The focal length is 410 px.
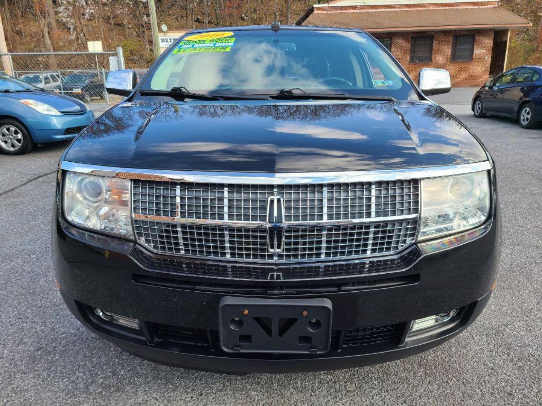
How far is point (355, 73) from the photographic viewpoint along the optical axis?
9.05ft

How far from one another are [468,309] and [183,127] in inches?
55.7

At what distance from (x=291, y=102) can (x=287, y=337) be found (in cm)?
129

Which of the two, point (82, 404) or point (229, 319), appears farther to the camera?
point (82, 404)

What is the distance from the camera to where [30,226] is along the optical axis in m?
3.80

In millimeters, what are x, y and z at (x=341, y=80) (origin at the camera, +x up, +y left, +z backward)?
(784, -448, -2635)

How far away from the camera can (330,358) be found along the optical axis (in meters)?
1.50

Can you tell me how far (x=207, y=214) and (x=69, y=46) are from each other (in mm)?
50760

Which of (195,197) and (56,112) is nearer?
(195,197)

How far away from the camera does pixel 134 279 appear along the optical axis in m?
1.51

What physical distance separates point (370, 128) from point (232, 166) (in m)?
0.68

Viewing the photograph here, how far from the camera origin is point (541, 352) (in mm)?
2061

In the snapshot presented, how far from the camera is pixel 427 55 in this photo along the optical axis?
86.1ft

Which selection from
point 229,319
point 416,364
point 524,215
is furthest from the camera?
point 524,215

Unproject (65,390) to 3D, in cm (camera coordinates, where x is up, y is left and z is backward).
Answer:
(-84, 92, -184)

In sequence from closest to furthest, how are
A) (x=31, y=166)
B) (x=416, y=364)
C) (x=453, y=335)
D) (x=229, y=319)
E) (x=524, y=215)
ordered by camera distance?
1. (x=229, y=319)
2. (x=453, y=335)
3. (x=416, y=364)
4. (x=524, y=215)
5. (x=31, y=166)

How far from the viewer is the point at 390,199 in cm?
146

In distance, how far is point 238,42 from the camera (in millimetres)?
2871

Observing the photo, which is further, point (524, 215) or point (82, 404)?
point (524, 215)

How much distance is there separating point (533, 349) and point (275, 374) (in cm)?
132

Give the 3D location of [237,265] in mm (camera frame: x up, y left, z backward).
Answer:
(-221, 118, -1445)

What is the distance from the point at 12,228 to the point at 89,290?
2691 mm

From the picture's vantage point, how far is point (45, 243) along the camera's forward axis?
342 centimetres
